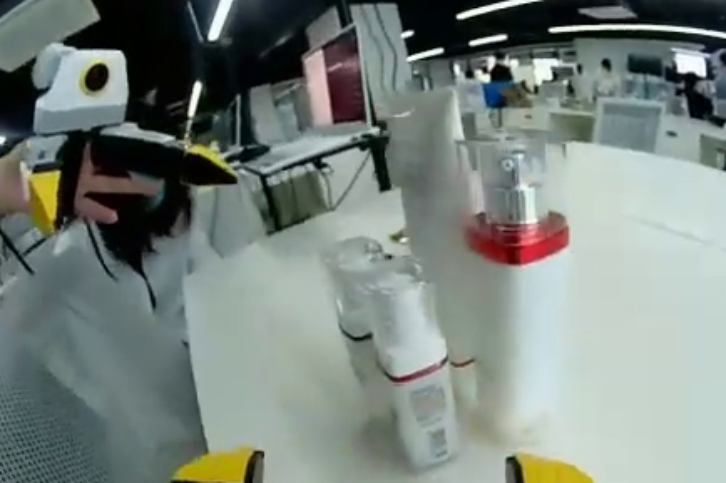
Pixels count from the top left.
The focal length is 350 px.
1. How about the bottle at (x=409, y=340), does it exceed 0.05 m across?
no
